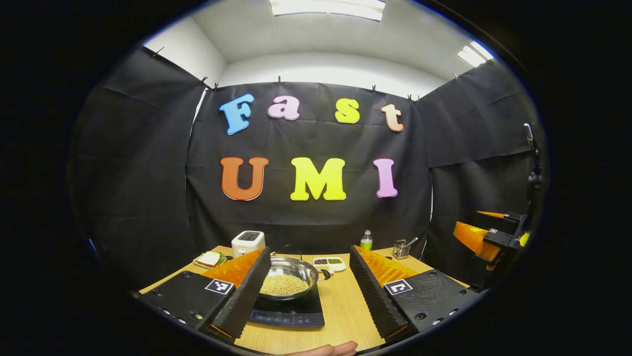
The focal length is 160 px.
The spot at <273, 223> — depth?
0.910 metres.
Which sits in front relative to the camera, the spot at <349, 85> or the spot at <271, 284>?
The spot at <271, 284>.
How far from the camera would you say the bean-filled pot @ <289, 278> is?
0.471 metres.
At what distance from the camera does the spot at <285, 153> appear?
0.987 metres.
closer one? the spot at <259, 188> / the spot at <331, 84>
The spot at <259, 188>.
